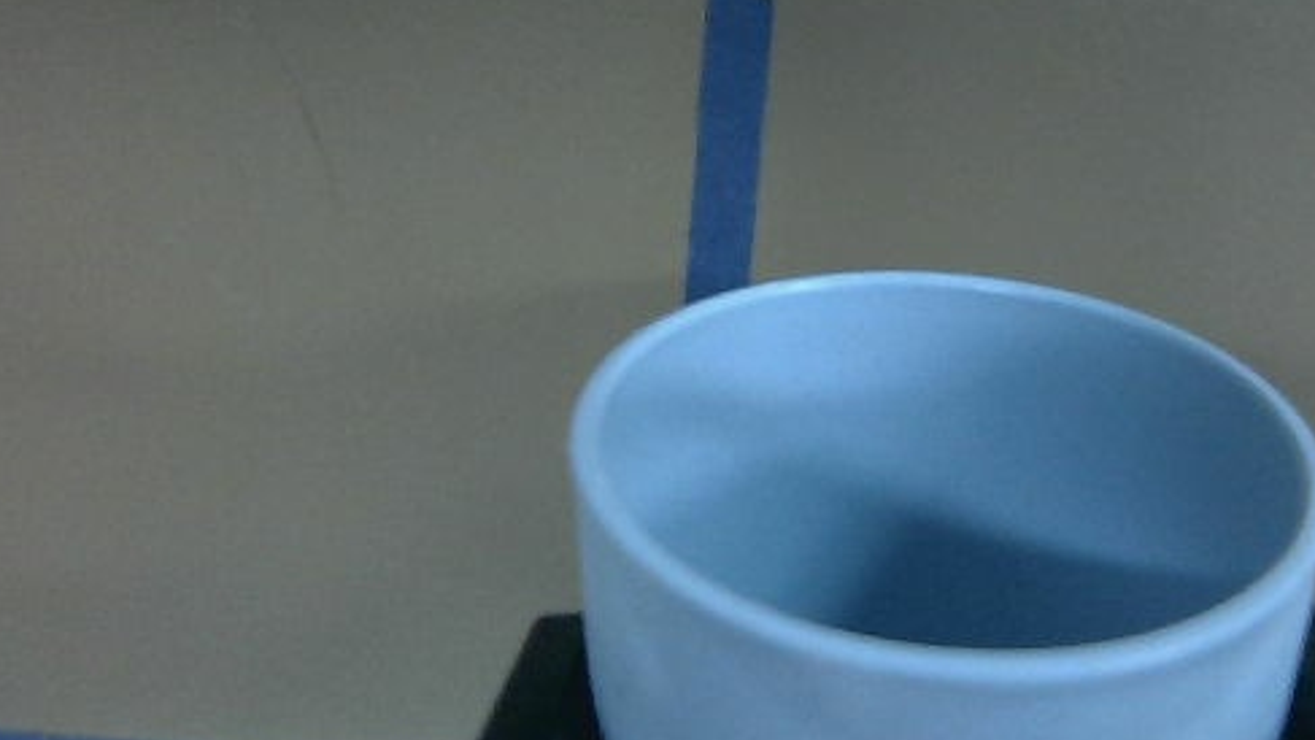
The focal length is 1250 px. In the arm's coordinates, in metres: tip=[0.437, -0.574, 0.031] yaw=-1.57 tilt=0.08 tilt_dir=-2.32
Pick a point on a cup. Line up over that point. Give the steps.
Cup: at (957, 552)
Going straight down, the gripper lands at: (910, 615)
Gap right in the picture ≈ 0.006 m
Gap up in the picture ≈ 0.009 m
Picture right, in the arm's axes = (cos(yaw), sin(yaw)) = (cos(-1.57), sin(-1.57)) = (0.001, -1.000)
Picture up, in the arm's axes = (-sin(yaw), cos(yaw)) = (1.000, 0.001)
Move = gap right × picture right + gap up × picture up = 0.006 × (0.001, -1.000) + 0.009 × (1.000, 0.001) = (0.009, -0.006) m
New position = tip + move = (0.437, -0.574) + (0.009, -0.006) = (0.446, -0.580) m
Distance to move = √(0.009² + (-0.006)²) = 0.011 m
Lined up already (within 0.02 m)? 0.011 < 0.02, so yes
